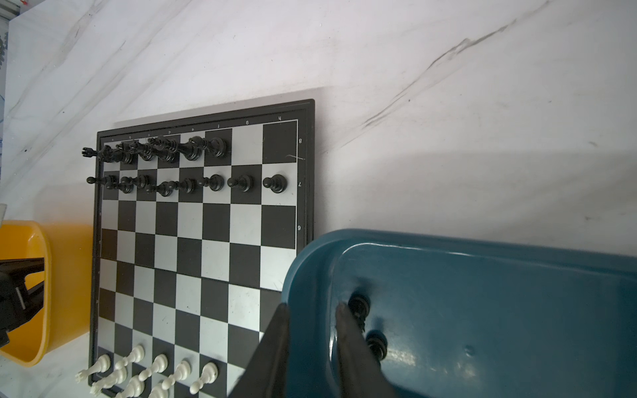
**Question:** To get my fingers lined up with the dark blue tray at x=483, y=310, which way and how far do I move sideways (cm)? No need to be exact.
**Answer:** About 12 cm to the right.

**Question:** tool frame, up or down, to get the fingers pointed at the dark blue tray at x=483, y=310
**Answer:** You'd move down.

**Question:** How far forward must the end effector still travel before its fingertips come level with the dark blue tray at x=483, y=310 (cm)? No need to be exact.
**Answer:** Something like 4 cm.

